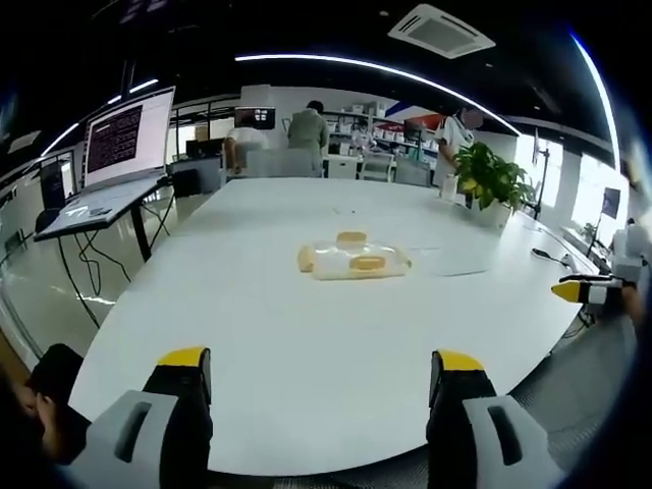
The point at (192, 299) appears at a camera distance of 27 cm.
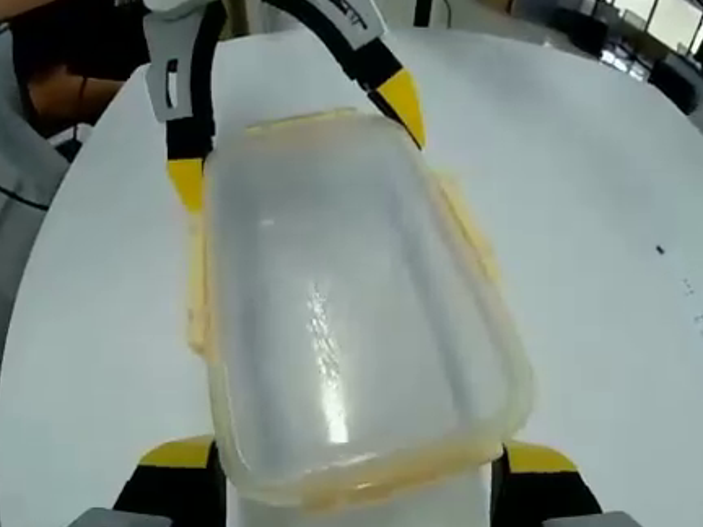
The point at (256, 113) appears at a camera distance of 31 cm.
